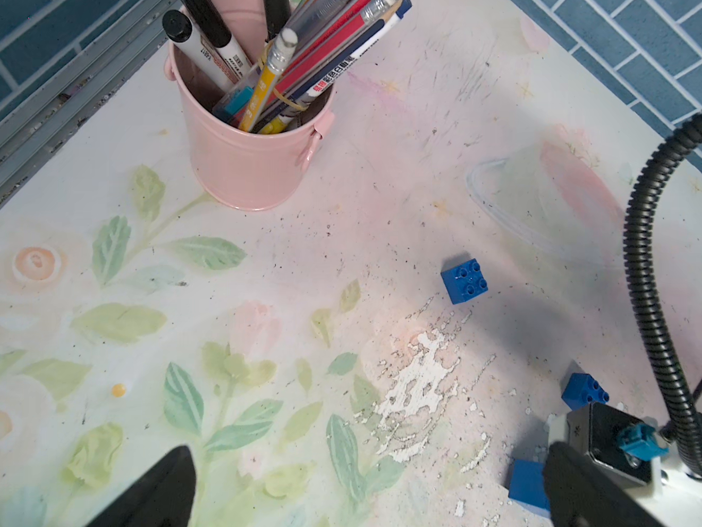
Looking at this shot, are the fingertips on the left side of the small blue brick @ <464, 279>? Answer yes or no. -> Yes.
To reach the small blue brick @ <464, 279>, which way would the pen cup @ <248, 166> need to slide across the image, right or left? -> Right.
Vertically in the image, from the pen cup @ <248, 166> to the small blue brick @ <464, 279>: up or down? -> Down.
